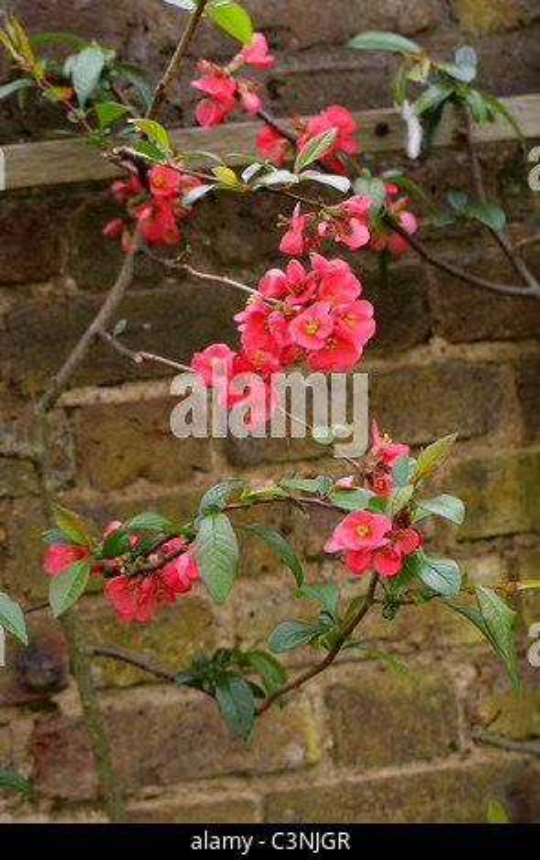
Say whether the weathered brick seen at (x=171, y=745) sits closer to the lens than the green leaf seen at (x=498, y=626) does.
No.

Say whether the spot at pixel (x=420, y=141) sits closer to the lens than the young leaf seen at (x=216, y=555) does.
No.

distance from camera to the branch seen at (x=330, y=654)? Tell me briefly.
96.4 centimetres or so.

How far is the flower cluster seen at (x=290, y=333) from where the picture was taken? Answer in a sentence.
The camera is 84.4 centimetres from the flower cluster seen at (x=290, y=333).

Between the weathered brick seen at (x=171, y=745) and the flower cluster seen at (x=290, y=333), what's the distance? Answer in a sentence.
My estimate is 48.4 centimetres.

Report the depth value at the spot at pixel (x=156, y=573). Answer in a sentence.
The spot at pixel (x=156, y=573) sits about 94.3 centimetres away.

The spot at pixel (x=129, y=584) — depth? Tell me briefly.
94.2 centimetres from the camera.

